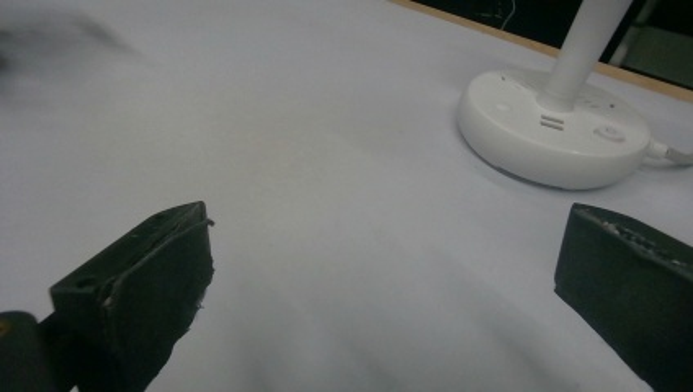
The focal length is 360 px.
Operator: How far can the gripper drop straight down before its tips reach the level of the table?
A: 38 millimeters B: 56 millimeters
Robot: B
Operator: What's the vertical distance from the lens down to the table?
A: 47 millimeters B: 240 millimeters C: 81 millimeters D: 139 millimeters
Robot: D
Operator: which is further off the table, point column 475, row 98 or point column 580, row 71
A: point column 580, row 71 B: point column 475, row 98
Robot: A
